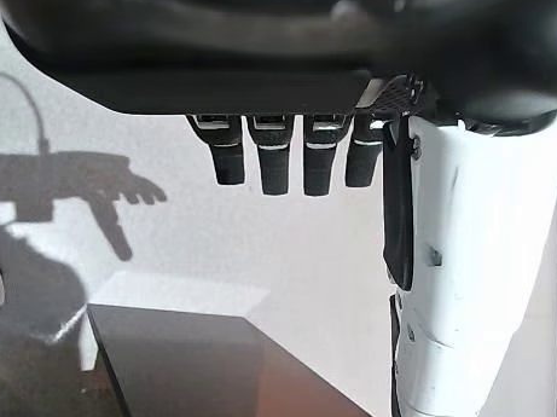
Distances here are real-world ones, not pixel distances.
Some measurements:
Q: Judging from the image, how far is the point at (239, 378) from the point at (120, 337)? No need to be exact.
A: ~17 centimetres
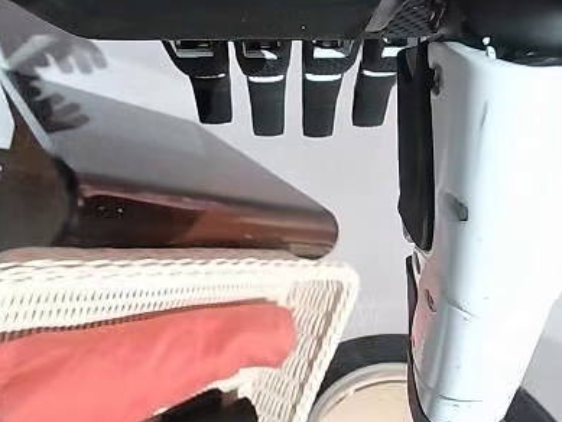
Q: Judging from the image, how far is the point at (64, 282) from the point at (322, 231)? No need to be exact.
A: ~27 centimetres
